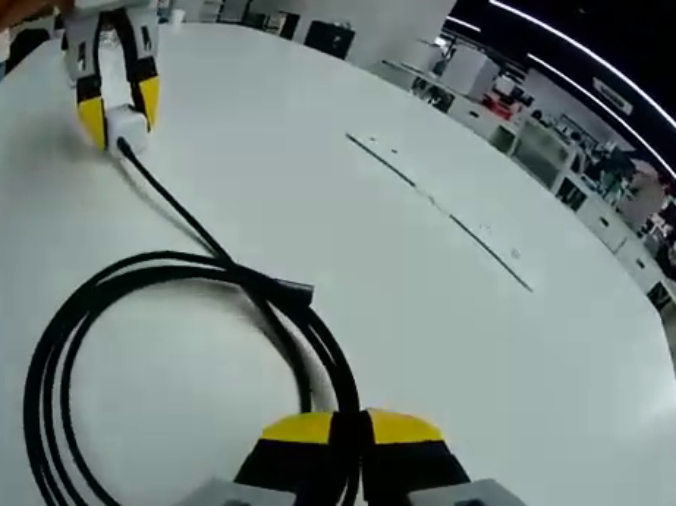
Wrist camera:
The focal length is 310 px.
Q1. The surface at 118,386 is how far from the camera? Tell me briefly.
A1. I'd say 10.4 cm.

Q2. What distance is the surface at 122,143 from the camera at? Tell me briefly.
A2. Maybe 19.8 cm.

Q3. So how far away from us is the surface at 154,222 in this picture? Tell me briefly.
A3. I'd estimate 18.2 cm.

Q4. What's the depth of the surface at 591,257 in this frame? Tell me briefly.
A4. Around 48.5 cm.

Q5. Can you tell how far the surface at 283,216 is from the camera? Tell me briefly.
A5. Looks like 22.9 cm.

